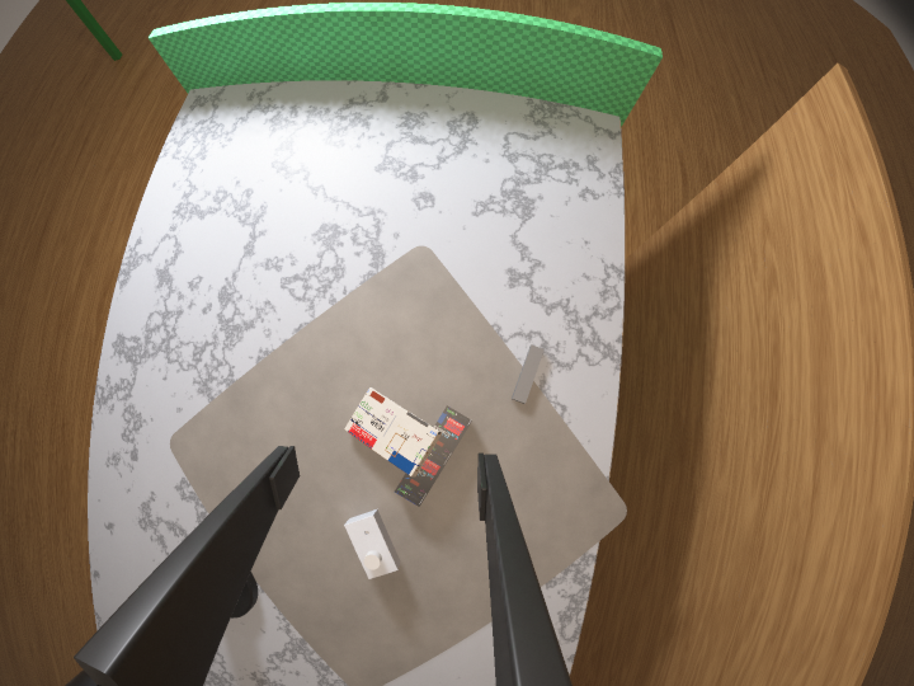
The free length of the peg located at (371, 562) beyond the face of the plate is 15 millimeters.
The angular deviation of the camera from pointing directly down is 9°.
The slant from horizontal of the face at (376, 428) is 18°.
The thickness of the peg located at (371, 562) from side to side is 18 millimeters.
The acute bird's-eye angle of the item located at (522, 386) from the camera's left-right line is 69°.
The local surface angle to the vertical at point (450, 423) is 90°.
